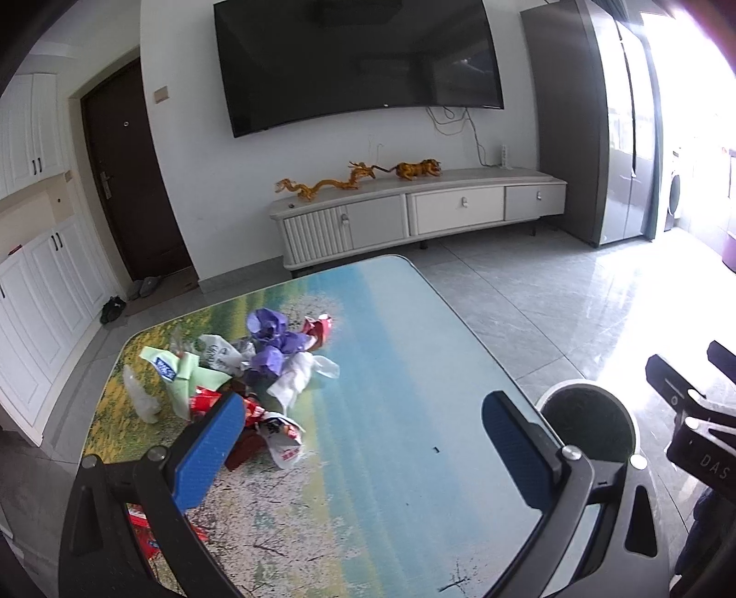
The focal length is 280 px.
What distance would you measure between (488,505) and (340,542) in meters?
0.12

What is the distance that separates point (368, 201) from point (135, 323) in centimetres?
172.1

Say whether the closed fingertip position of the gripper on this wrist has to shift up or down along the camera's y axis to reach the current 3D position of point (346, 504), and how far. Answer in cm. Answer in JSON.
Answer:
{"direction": "down", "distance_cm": 12.0}

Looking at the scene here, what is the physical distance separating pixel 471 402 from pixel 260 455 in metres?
0.21

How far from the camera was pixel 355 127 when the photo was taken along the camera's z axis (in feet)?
4.17

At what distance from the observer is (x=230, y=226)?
141.1 cm

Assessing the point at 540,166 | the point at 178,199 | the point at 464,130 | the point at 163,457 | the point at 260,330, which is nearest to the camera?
the point at 163,457

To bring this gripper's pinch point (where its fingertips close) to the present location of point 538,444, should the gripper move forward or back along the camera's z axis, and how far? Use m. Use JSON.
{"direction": "back", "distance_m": 0.066}

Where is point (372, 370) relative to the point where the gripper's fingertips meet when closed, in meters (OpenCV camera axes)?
(0.010, 0.030, 0.171)

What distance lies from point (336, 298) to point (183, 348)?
0.759 feet

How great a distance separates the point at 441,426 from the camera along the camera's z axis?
23.2 centimetres

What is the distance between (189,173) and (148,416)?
145.6cm

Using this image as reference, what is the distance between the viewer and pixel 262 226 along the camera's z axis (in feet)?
4.77

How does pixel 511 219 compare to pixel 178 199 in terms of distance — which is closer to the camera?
pixel 178 199

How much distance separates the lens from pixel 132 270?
1899 millimetres

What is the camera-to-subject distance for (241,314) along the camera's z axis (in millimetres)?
431

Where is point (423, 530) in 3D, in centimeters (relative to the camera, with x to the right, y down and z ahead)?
(4.4, 16.3, 15.9)

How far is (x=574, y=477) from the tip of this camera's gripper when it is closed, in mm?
99

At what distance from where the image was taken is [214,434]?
7.6 centimetres

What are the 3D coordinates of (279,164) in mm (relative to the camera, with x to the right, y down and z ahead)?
(-441, -757, 1287)

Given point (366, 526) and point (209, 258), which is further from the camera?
point (209, 258)

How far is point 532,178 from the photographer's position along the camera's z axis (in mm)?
1364

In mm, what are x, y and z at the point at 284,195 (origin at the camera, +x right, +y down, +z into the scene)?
(-423, -612, 1383)

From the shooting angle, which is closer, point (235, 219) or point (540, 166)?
point (235, 219)

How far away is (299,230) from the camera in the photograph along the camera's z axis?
1.24 metres

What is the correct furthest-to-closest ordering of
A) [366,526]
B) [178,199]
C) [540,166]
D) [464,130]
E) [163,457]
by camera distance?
1. [540,166]
2. [464,130]
3. [178,199]
4. [366,526]
5. [163,457]

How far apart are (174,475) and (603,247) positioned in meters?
2.18
